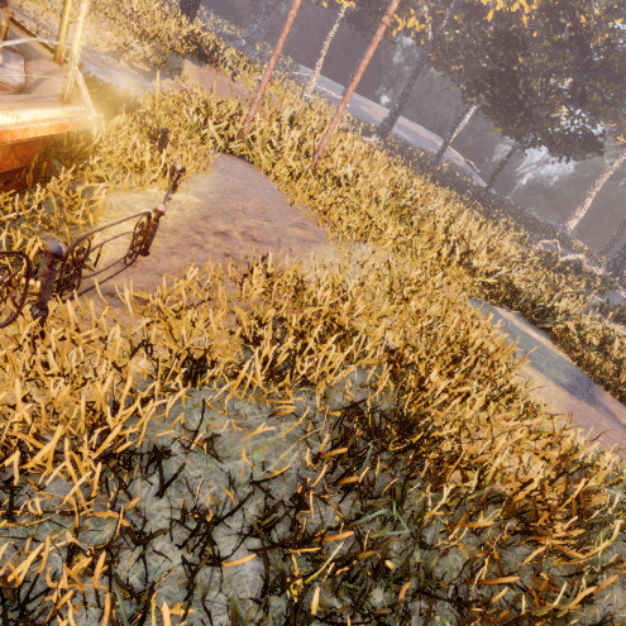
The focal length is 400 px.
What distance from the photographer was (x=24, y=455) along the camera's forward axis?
300 cm

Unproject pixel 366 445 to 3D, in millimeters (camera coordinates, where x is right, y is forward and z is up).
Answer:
(478, 3486, -1191)

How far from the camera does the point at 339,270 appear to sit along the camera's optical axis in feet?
21.7

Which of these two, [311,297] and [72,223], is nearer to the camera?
[311,297]

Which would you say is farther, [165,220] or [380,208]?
[380,208]

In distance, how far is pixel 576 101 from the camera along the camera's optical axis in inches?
1319

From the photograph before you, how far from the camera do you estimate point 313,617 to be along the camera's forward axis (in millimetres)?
2328

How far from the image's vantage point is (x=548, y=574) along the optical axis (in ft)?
9.89

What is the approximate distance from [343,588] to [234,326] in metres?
3.17

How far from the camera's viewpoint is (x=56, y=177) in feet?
19.4

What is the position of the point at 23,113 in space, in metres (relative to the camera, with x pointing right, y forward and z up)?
(-2.87, 4.45, 1.96)

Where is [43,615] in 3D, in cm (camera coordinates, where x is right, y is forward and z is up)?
(-154, 229, -175)

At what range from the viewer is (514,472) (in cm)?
383

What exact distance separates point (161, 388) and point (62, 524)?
1291 mm

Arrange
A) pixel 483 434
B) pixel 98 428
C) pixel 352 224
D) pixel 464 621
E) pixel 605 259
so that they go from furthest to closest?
pixel 605 259 → pixel 352 224 → pixel 483 434 → pixel 98 428 → pixel 464 621

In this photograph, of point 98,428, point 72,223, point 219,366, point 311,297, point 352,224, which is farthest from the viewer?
point 352,224

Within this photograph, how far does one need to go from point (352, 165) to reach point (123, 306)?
32.3 ft

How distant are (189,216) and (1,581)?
542 centimetres

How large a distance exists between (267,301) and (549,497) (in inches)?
149

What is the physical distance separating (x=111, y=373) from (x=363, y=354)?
2705 mm

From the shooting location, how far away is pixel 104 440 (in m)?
3.20

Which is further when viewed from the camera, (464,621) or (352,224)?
(352,224)

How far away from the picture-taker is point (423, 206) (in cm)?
1333
